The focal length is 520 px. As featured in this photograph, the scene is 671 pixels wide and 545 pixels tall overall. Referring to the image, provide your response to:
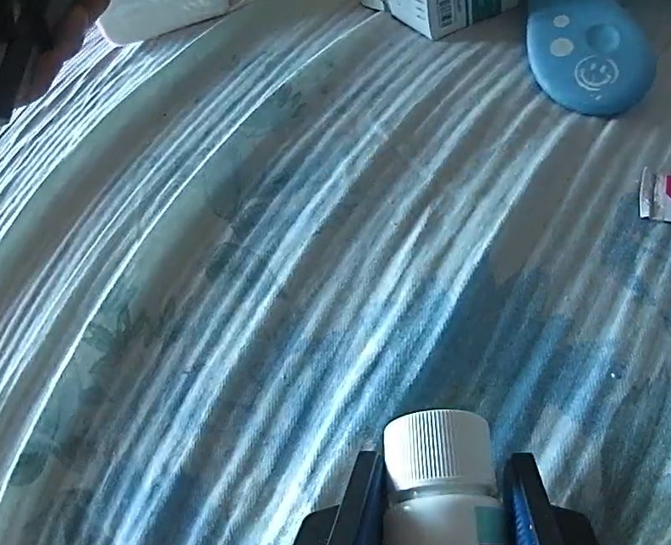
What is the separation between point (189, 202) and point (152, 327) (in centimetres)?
5.5

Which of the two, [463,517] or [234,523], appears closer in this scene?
[463,517]

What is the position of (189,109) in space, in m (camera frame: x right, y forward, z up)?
(-0.078, 0.255, 0.084)

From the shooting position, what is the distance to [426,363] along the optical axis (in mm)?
152

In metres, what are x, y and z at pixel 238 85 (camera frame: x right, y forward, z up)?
(-0.053, 0.254, 0.096)

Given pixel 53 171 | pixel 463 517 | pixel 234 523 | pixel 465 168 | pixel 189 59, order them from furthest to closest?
pixel 189 59, pixel 53 171, pixel 465 168, pixel 234 523, pixel 463 517

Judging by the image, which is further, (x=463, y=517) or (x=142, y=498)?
(x=142, y=498)

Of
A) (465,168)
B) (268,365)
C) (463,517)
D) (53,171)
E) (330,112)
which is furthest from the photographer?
(53,171)

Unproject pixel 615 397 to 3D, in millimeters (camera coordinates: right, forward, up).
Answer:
(79, 131, -35)

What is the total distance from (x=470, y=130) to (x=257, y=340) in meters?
0.11

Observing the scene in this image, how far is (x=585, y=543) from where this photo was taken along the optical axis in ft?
0.25

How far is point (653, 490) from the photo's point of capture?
11.4 cm

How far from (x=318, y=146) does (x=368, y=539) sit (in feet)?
0.53

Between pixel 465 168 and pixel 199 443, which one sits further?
pixel 465 168

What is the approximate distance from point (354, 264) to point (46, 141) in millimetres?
237

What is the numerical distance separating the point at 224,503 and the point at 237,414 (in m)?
0.03

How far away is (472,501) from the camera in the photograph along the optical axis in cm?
9.4

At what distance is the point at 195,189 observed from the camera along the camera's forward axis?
216 millimetres

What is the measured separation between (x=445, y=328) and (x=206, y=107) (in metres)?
0.17

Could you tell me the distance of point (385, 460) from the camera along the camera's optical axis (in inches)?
4.45

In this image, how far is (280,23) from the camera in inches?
11.10

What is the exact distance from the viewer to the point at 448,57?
0.23 metres

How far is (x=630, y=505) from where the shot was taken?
0.373 ft
